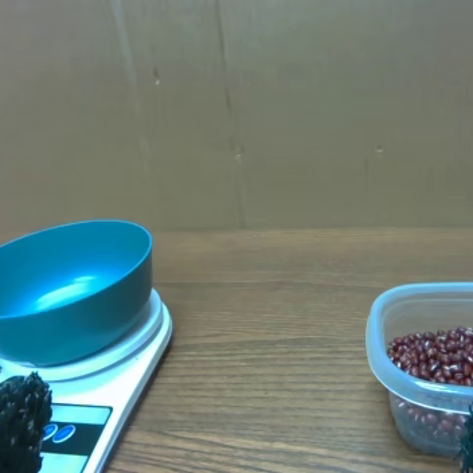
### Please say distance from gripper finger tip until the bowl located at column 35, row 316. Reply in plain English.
The Euclidean distance from the gripper fingertips to the bowl located at column 35, row 316 is 26.0 centimetres.

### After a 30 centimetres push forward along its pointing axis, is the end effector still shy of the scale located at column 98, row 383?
Nope.

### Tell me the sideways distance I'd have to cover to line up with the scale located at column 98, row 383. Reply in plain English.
Measured sideways from the fingers, the position of the scale located at column 98, row 383 is 13.2 centimetres left.

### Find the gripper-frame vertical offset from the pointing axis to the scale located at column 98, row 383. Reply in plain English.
The gripper's vertical error to the scale located at column 98, row 383, expressed in its own frame, is 17.5 centimetres down.

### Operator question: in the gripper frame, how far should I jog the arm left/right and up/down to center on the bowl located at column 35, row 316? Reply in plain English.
To center the bowl located at column 35, row 316 on the tool axis, the gripper moves 15.9 centimetres left and 10.2 centimetres down.

